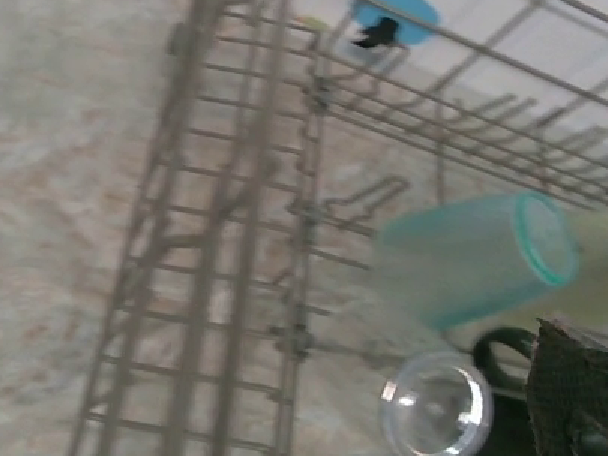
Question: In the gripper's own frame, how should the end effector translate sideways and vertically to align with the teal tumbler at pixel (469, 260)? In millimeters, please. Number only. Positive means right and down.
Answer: [124, 128]

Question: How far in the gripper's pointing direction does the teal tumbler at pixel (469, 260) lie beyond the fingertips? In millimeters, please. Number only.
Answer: 194

